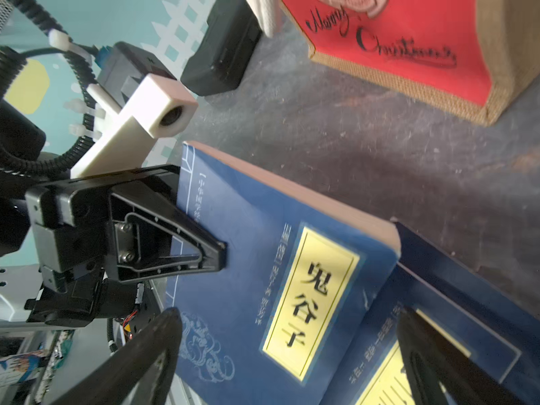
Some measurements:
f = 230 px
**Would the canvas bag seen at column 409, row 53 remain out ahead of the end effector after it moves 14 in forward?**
No

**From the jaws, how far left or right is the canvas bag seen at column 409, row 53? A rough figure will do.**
Right by 4 in

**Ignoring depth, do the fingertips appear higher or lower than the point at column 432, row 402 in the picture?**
Higher

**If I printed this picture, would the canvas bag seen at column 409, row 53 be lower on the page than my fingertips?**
No

